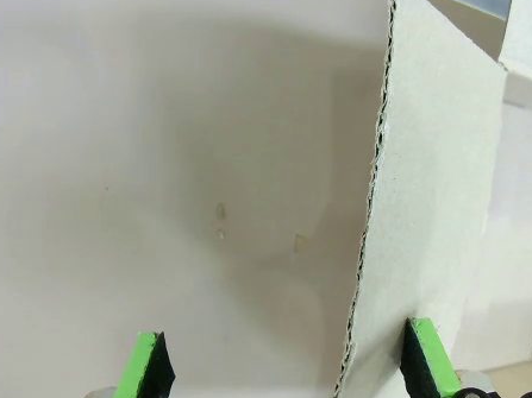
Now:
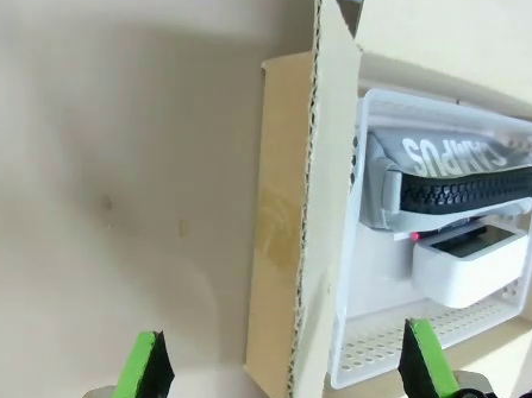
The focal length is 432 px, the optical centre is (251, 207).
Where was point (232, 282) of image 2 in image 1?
[341, 304]
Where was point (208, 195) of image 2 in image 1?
[326, 212]
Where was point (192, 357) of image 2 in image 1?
[288, 376]
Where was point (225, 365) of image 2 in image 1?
[322, 387]
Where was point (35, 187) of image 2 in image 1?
[143, 191]
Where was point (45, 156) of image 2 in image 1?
[156, 159]
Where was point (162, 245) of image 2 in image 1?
[273, 261]
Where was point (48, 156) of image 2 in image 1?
[159, 160]
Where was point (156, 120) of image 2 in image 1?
[277, 129]
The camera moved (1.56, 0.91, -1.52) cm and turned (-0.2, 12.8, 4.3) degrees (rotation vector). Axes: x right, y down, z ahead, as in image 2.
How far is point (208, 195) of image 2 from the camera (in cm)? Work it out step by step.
Same point in image 1: (326, 212)
Lens distortion: small
Without the rotation = (326, 212) rotated by (0.2, -12.8, -4.3) degrees = (229, 208)
Disparity in x = 229 - 208 = 21 px
Pixels from centre = 229 - 251 = -22 px
Depth = (focal length · move right - pixels from centre · move ahead) / disparity = (432 · 1.56 - (-22) · (-1.52)) / 21 = (673.92 - 33.44) / 21 = 640.48 / 21 = 30.5 cm
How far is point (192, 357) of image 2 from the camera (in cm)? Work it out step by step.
Same point in image 1: (288, 376)
Lens distortion: too large to triangulate
Estimated depth ≈ 32.0 cm
